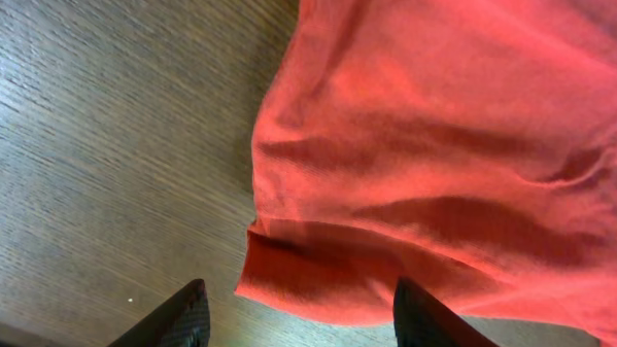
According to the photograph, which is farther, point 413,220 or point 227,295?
point 227,295

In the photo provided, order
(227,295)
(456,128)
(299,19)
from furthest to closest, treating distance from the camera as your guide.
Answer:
(227,295), (456,128), (299,19)

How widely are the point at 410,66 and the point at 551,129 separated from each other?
2.62 inches

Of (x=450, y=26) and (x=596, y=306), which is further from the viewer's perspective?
(x=596, y=306)

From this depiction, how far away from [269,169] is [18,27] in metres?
0.094

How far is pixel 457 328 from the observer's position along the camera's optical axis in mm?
65

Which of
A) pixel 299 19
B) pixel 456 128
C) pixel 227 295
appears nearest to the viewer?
pixel 299 19

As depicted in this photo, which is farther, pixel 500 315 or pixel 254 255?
pixel 500 315

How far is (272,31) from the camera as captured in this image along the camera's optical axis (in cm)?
11.3

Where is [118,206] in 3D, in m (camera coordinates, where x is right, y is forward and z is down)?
(-0.080, 0.138, 0.014)

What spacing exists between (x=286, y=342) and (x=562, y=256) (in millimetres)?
142

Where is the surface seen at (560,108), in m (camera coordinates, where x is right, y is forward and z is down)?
(0.098, 0.131, -0.025)

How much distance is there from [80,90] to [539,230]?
0.195m

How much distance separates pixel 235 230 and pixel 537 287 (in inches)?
5.55

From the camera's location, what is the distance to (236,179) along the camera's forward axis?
0.137 m

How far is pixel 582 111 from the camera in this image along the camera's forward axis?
0.432 feet

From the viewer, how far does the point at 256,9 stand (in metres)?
0.110

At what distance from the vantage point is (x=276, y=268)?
5.44 inches

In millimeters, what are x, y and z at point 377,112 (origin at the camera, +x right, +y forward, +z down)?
(26, 126, -23)

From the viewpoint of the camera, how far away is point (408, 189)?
138 mm

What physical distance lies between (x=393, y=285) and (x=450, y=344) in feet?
0.278

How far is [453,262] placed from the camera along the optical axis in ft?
0.479

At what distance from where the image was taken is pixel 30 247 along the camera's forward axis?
145 millimetres
